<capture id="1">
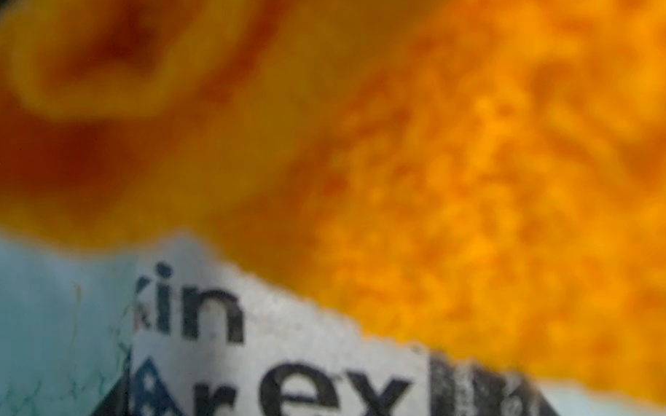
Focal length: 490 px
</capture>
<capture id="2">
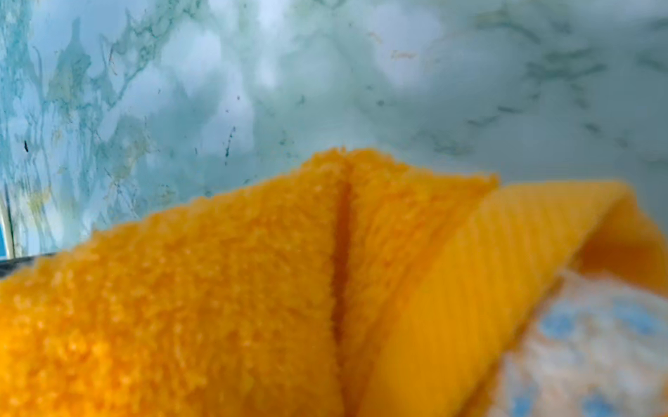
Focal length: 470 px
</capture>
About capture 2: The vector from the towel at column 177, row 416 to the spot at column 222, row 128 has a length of 5.5 in.
